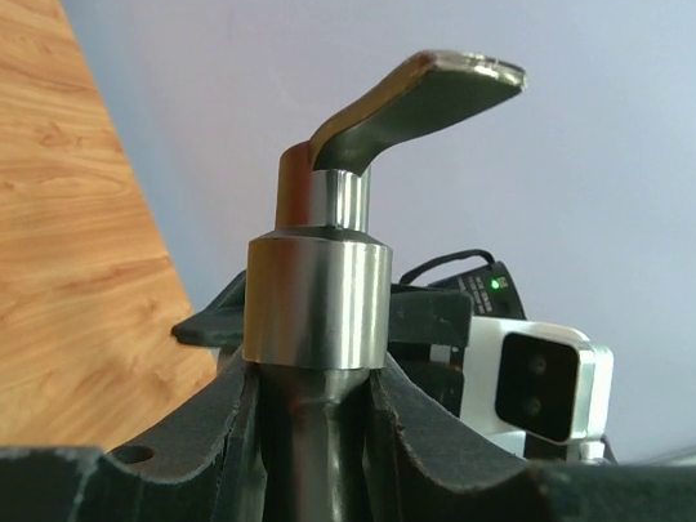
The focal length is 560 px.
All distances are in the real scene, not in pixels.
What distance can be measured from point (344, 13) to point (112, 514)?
82.6cm

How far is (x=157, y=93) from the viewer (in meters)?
0.819

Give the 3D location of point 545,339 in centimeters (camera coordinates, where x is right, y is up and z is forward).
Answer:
(8.4, -3.4, 24.1)

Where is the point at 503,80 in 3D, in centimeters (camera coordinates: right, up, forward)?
(2.6, 3.1, 9.7)

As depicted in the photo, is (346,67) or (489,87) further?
(346,67)

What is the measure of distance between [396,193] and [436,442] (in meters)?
0.733

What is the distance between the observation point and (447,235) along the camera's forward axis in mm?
801

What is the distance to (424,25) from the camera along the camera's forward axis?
77.1cm

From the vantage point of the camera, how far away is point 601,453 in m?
0.237

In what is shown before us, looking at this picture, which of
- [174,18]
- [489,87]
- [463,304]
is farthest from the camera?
[174,18]

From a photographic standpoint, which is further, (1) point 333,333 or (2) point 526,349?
(2) point 526,349

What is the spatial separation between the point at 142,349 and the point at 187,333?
0.497m

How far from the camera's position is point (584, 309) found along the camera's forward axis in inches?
31.28

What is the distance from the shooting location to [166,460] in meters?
0.069

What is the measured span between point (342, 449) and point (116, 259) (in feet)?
2.035

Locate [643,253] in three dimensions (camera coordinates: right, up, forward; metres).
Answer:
(0.402, 0.010, 0.777)

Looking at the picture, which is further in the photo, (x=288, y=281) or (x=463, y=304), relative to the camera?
(x=463, y=304)

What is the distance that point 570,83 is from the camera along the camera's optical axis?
0.761 metres

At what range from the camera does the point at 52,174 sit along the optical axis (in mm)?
597

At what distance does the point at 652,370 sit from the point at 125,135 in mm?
839

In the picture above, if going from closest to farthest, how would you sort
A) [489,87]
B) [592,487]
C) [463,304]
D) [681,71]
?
[592,487] → [489,87] → [463,304] → [681,71]

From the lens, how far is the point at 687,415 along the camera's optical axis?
797 millimetres
